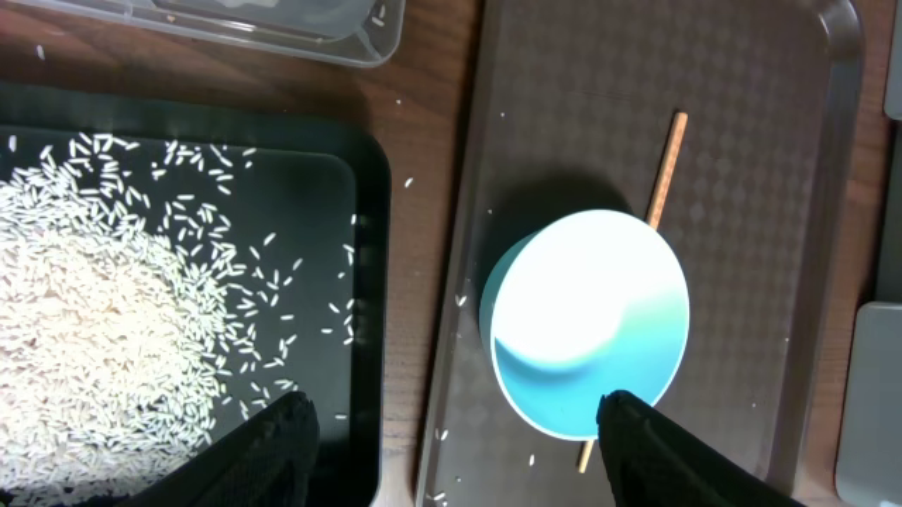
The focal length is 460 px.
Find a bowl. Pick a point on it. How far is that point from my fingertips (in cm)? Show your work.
Where the fingertips would meet: at (449, 416), depth ≈ 9.5 cm
Bowl: at (584, 304), depth ≈ 28.0 cm
Ahead = object depth - fingertip depth = 28.0 - 9.5 = 18.5 cm
Right of the fingertips ≈ 8.0 cm
Down from the fingertips ≈ -0.3 cm
Distance = sqrt(ahead^2 + right^2 + down^2) = sqrt(18.5^2 + 8.0^2 + (-0.3)^2) = 20.2 cm
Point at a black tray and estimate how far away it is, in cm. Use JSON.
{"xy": [317, 178], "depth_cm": 22.9}
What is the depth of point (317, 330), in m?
0.235
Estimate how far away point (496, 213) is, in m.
0.263
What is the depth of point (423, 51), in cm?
24.5
